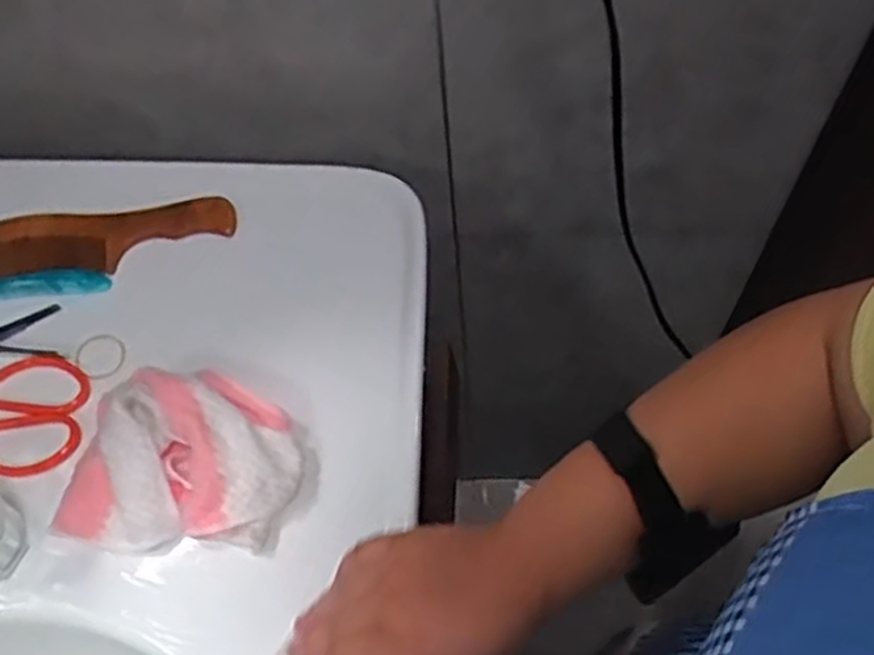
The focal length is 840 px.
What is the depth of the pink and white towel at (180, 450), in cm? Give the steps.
Opposite edges: (75, 466), (310, 466)
True size ≈ 13.9 cm
Apparent size = 310 − 75 = 235 px
Depth = focal length × true size ÷ apparent size = 840 × 13.9 ÷ 235 = 49.7 cm
